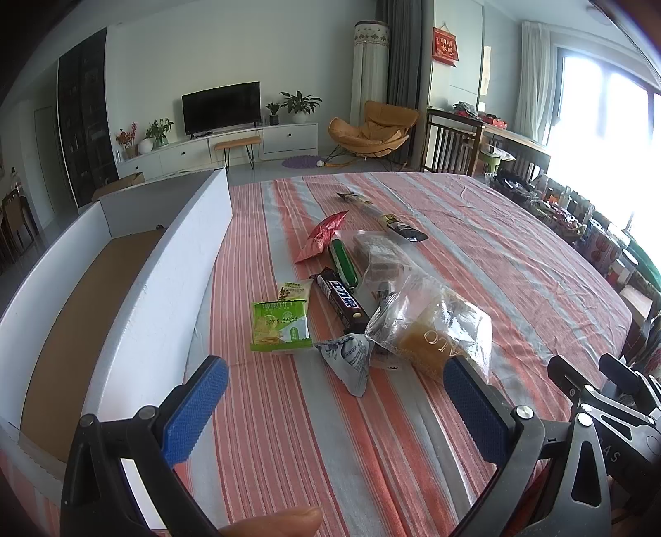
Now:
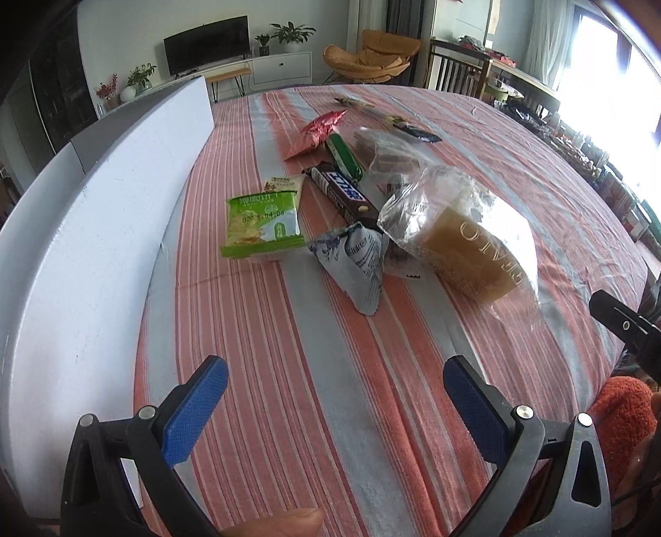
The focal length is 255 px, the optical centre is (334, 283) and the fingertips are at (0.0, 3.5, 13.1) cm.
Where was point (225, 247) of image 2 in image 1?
[253, 343]
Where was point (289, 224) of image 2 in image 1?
[301, 329]
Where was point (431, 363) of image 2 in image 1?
[403, 430]
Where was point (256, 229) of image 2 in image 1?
[276, 331]
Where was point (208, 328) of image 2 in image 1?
[239, 401]
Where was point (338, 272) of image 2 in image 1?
[336, 367]
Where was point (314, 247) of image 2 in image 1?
[319, 346]
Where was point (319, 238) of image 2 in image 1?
[323, 342]
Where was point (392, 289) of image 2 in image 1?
[376, 377]
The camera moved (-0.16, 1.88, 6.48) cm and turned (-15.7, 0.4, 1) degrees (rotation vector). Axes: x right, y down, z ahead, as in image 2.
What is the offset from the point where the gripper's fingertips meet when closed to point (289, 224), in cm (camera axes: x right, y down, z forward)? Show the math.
Match in image 1: (301, 329)
Lens distortion: too large to triangulate
Estimated depth: about 16.5 cm
Right of the camera = (x - centre x) * depth / focal length = (289 - 334) * 16.5 / 255 = -2.9 cm
Down from the camera = (y - centre y) * depth / focal length = (224 - 283) * 16.5 / 255 = -3.8 cm
From the fingertips = (right, down, depth) - fingertips = (-2.9, -3.8, 16.5) - (0.0, 3.5, 13.1) = (-2.9, -7.3, 3.4) cm
Between the fingers? no
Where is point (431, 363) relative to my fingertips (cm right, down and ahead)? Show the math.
Match in image 1: (403, 430)
Lens distortion: too large to triangulate
Estimated depth: about 14.1 cm
Right of the camera: about 5.8 cm
Down from the camera: about 4.8 cm
From the fingertips = (right, down, depth) - fingertips = (5.8, 4.8, 14.1) - (0.0, 3.5, 13.1) = (5.8, 1.3, 1.0) cm
Between the fingers? no
